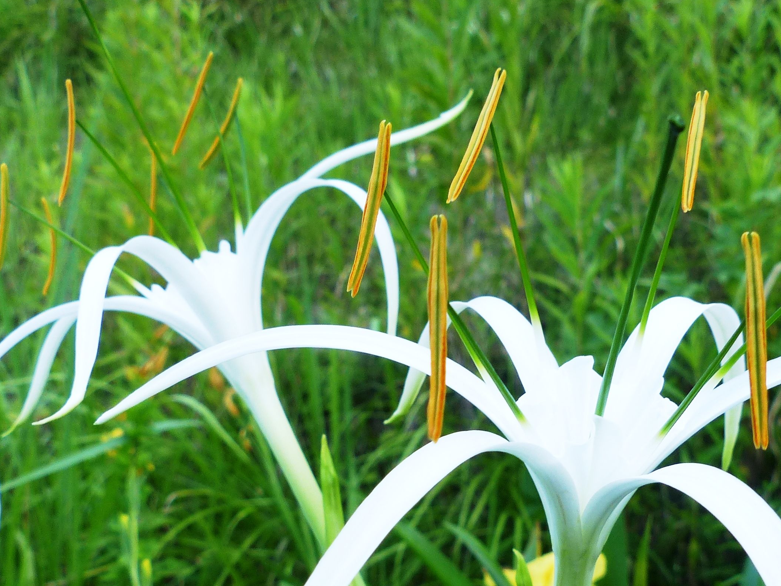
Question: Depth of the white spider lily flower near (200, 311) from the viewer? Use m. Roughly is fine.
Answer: The white spider lily flower near (200, 311) sits 0.27 meters from the camera.

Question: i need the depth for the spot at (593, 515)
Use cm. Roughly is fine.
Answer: From where the picture was taken, the spot at (593, 515) is about 22 centimeters away.

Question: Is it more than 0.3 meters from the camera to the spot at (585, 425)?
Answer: no

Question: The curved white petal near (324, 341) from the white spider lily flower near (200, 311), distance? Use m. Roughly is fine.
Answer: The vector from the curved white petal near (324, 341) to the white spider lily flower near (200, 311) has a length of 0.07 meters.

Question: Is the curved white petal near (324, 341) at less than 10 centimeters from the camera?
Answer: no

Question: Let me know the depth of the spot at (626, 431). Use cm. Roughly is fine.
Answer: The distance between the lens and the spot at (626, 431) is 22 centimeters.

